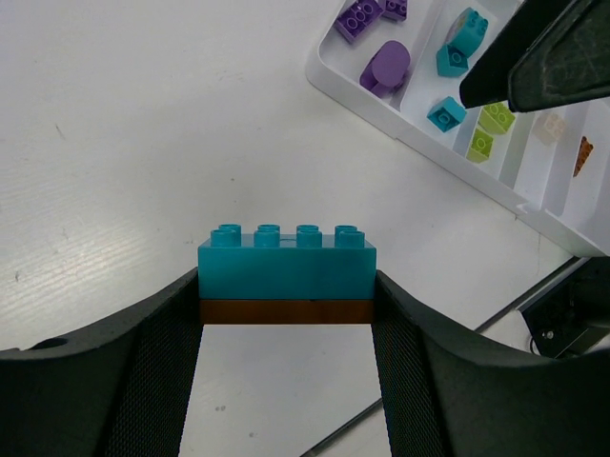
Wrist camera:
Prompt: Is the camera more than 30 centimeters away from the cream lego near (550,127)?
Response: yes

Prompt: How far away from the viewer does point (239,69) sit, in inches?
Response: 16 inches

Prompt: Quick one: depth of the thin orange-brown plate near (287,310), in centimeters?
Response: 14 centimeters

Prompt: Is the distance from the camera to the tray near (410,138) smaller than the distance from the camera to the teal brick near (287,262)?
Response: no

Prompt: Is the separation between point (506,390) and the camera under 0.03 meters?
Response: no

